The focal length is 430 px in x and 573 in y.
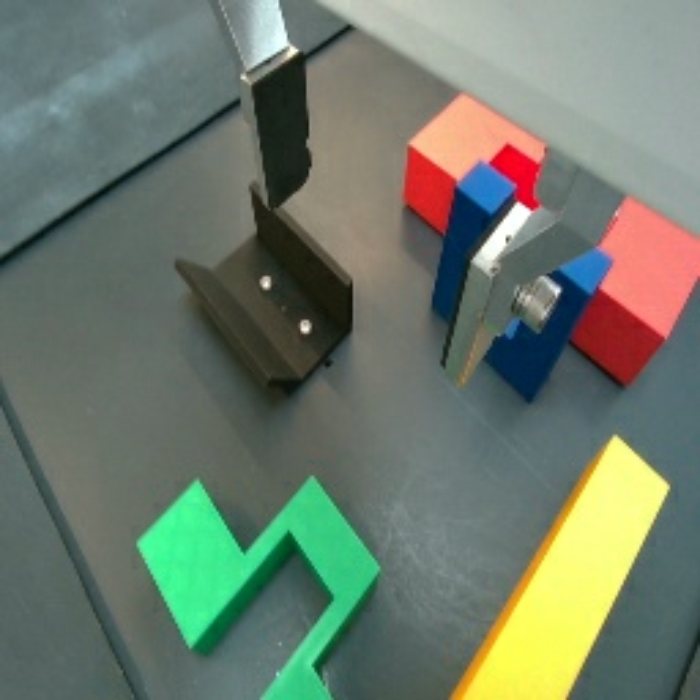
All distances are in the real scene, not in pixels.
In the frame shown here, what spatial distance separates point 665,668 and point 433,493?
0.498 ft

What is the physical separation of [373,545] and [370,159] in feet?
0.983

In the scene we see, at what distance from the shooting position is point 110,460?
30.9 cm

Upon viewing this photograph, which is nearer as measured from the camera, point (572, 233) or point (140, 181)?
point (572, 233)

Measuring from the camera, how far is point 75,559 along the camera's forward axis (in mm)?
280

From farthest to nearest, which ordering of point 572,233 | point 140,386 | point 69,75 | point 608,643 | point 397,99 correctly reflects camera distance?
point 397,99, point 69,75, point 140,386, point 608,643, point 572,233

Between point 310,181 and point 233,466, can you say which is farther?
point 310,181

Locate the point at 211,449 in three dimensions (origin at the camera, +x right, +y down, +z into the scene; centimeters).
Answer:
(-9.6, 5.5, 31.2)

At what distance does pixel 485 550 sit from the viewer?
281 millimetres

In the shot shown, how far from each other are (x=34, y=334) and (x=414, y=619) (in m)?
0.346

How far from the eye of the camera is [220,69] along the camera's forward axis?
18.92 inches

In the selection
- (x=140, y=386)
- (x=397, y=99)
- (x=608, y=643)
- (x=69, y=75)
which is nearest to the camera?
(x=608, y=643)

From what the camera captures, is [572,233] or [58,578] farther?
[58,578]

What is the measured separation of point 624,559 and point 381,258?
24.8 cm

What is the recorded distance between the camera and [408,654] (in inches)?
10.04

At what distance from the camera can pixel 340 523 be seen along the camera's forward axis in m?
0.259

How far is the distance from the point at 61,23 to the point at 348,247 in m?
0.320

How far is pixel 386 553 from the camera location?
280 millimetres

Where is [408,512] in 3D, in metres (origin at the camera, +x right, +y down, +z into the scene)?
(0.046, 0.084, 0.292)

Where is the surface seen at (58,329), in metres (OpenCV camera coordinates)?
(-0.240, -0.013, 0.358)

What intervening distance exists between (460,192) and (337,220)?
153mm

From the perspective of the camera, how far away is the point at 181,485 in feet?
0.987

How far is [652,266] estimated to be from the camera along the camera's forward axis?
1.027 feet
